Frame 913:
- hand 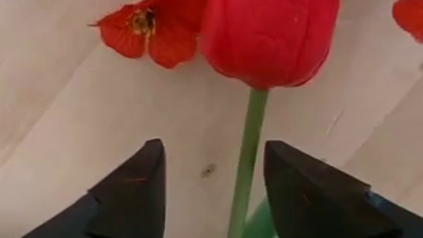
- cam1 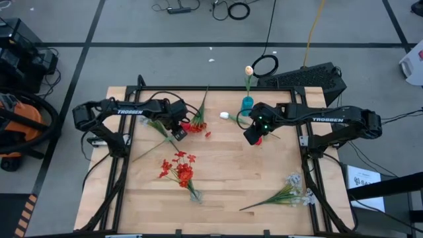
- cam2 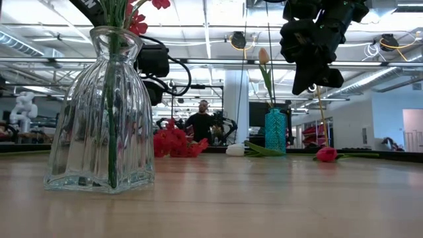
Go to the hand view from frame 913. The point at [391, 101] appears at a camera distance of 14.6 cm.
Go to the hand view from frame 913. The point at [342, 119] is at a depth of 14.5 cm.
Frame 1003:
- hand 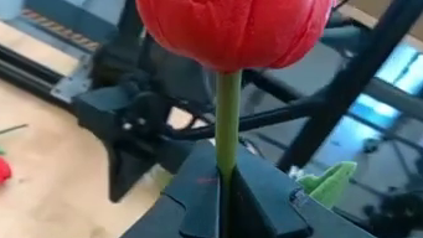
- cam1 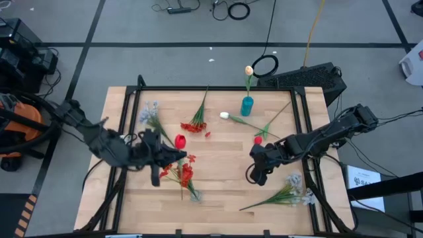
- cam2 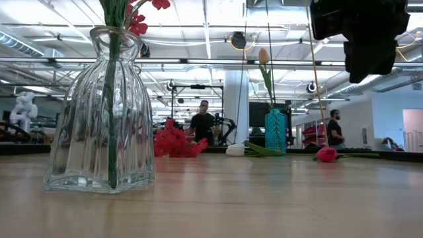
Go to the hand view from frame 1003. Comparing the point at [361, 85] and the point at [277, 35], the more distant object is the point at [361, 85].
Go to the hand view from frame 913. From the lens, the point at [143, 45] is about 11.3 cm away.
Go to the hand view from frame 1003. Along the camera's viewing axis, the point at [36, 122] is 67.0 cm out.
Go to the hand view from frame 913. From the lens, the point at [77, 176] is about 13.5 cm away.
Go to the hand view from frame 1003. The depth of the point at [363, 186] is 285.3 cm.
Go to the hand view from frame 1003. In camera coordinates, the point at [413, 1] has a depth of 57.8 cm.
